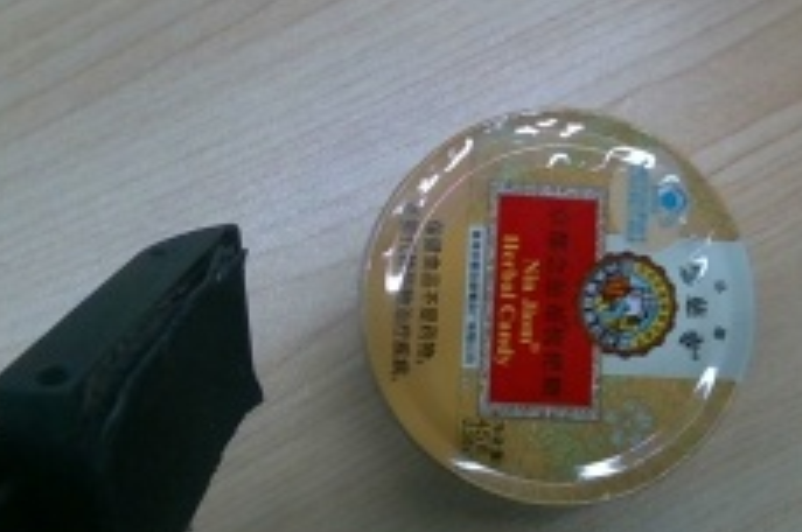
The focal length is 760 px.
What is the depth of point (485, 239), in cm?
13.1
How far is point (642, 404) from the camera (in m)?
0.130
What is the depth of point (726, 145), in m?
0.161
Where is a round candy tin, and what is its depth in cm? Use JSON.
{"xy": [558, 281], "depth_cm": 13.1}
